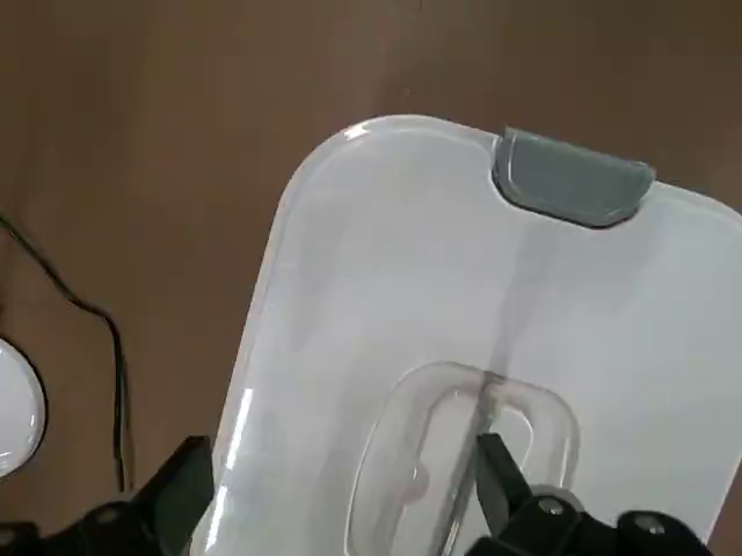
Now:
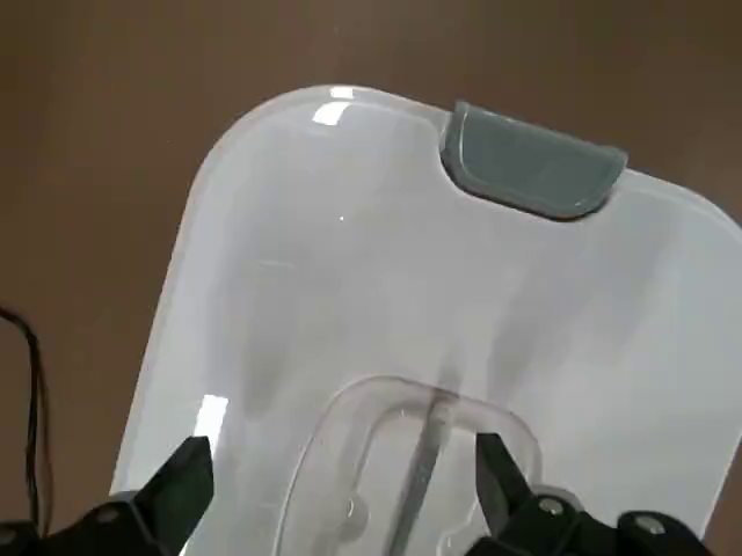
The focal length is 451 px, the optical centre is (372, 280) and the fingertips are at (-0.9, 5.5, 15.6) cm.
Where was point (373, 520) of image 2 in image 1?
[434, 484]
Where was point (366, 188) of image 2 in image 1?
[427, 203]
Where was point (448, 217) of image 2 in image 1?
[497, 226]
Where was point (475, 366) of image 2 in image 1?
[520, 352]
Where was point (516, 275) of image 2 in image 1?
[556, 276]
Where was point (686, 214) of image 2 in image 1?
[710, 221]
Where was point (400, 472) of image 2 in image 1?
[456, 443]
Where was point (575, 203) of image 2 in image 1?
[609, 213]
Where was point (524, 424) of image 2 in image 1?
[564, 402]
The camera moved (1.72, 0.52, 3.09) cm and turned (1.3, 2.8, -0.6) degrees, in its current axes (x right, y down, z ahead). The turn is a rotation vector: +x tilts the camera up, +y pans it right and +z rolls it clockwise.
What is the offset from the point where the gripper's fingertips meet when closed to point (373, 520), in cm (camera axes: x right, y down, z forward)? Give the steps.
In image 1: (434, 484)
Lens distortion: small
With the camera's turn undone = (434, 484) rotated by (-1.3, -2.8, 0.6) degrees = (410, 496)
Shift in x = 410 - 373 = 37 px
Pixels from centre = 410 - 372 = 38 px
Depth = (focal length * move right - pixels from centre * move ahead) / shift = (451 * 1.72 - 38 * 3.09) / 37 = (775.72 - 117.42) / 37 = 658.3 / 37 = 17.8 cm
Right of the camera = (x - centre x) * depth / focal length = (373 - 372) * 17.8 / 451 = 0.0 cm
Down from the camera = (y - centre y) * depth / focal length = (520 - 280) * 17.8 / 451 = 9.5 cm
Offset = (right, down, depth) - fingertips = (0.0, 9.5, 17.8) - (-0.9, 5.5, 15.6) = (0.9, 4.0, 2.2) cm
Between the fingers? no
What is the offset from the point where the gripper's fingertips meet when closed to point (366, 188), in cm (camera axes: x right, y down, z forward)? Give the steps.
In image 1: (427, 203)
Lens distortion: small
With the camera's turn undone = (427, 203) rotated by (-1.3, -2.8, 0.6) degrees = (405, 214)
Shift in x = 405 - 366 = 39 px
Pixels from centre = 405 - 372 = 33 px
Depth = (focal length * move right - pixels from centre * move ahead) / shift = (451 * 1.72 - 33 * 3.09) / 39 = (775.72 - 101.97) / 39 = 673.75 / 39 = 17.3 cm
Right of the camera = (x - centre x) * depth / focal length = (366 - 372) * 17.3 / 451 = -0.2 cm
Down from the camera = (y - centre y) * depth / focal length = (188 - 280) * 17.3 / 451 = -3.5 cm
Offset = (right, down, depth) - fingertips = (-0.2, -3.5, 17.3) - (-0.9, 5.5, 15.6) = (0.7, -9.0, 1.7) cm
Between the fingers? no
